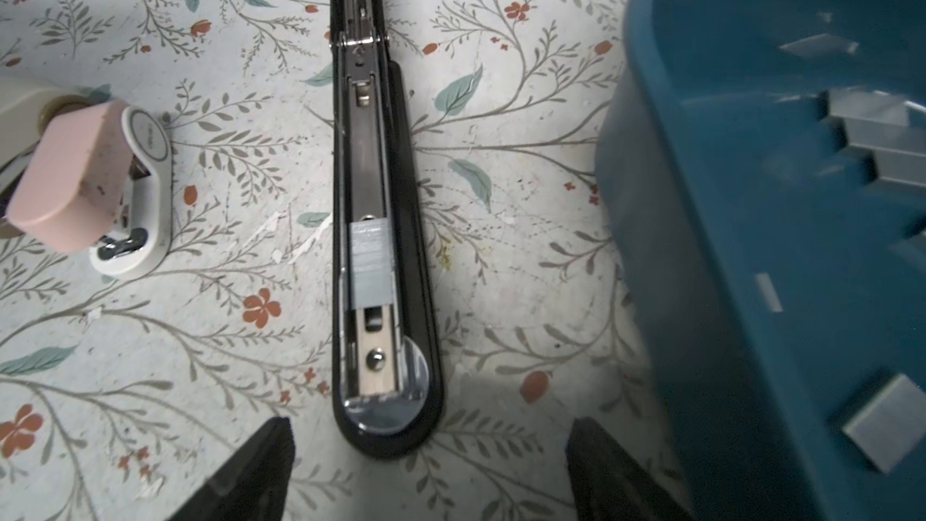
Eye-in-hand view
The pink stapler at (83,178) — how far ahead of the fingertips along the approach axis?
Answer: The pink stapler at (83,178) is 5.4 centimetres ahead.
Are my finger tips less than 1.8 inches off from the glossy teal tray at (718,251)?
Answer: no
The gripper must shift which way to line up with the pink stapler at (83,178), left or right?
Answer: My answer: left.
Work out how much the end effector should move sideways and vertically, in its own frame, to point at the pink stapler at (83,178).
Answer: It's 11.3 centimetres left and 4.8 centimetres up.
